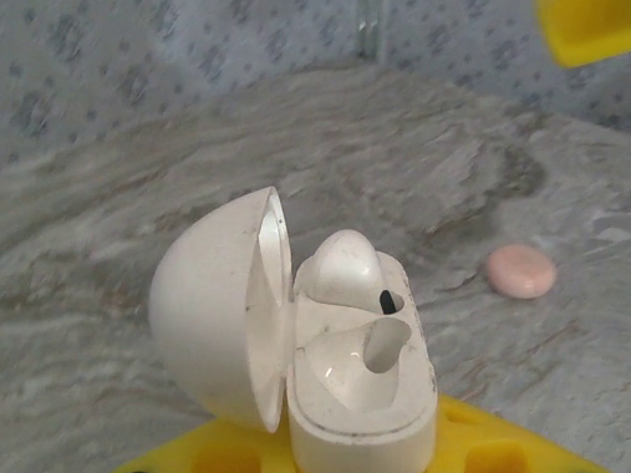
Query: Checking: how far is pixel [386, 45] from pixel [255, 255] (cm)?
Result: ~86.7 centimetres.
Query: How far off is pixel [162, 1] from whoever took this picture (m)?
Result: ~0.585 metres.
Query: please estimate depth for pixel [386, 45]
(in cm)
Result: ~85.4 centimetres.
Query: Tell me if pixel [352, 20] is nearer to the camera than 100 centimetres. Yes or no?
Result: Yes.
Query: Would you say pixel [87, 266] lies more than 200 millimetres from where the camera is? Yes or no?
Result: Yes.
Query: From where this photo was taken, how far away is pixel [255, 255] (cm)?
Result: ~6.7 centimetres.
